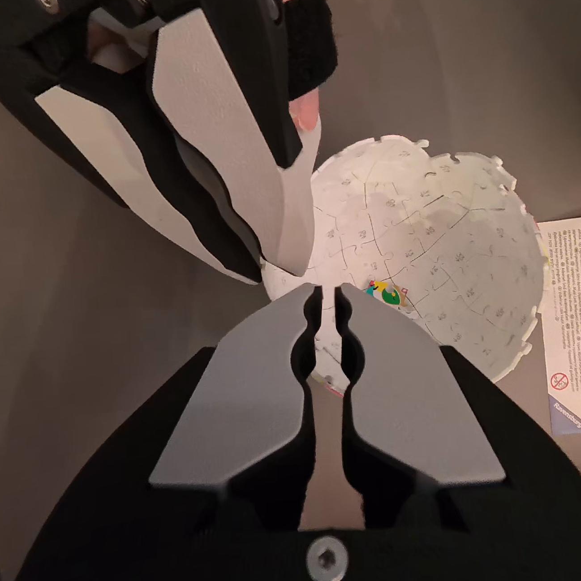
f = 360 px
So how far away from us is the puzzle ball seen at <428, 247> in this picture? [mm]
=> 209 mm
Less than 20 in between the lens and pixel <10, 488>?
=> yes
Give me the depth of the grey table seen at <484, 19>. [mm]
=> 238 mm
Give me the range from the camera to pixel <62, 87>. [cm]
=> 11.5 cm
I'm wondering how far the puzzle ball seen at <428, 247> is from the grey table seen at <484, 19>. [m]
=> 0.166 m
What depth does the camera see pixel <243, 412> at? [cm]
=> 7.8 cm
